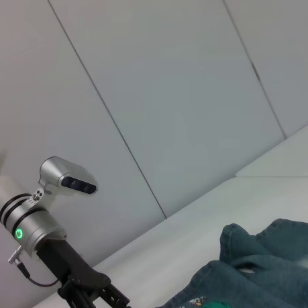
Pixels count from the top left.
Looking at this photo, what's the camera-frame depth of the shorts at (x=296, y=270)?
roughly 43.0 centimetres
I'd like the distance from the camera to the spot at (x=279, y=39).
roughly 106.4 centimetres
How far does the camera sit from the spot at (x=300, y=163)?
roughly 84.1 centimetres
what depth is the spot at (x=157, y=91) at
roughly 96.1 centimetres
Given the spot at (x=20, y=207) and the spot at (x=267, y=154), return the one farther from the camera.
the spot at (x=267, y=154)
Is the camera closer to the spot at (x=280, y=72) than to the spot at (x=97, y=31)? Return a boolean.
false
